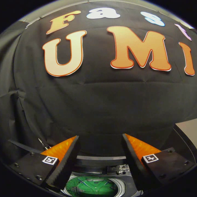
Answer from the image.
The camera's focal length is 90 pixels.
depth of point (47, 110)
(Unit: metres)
0.564m or so.

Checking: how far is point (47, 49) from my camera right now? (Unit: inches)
17.2in, roughly.

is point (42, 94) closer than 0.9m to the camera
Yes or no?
Yes.

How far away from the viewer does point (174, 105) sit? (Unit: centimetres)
Close to 43.3cm.

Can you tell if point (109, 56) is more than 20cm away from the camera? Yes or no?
Yes.

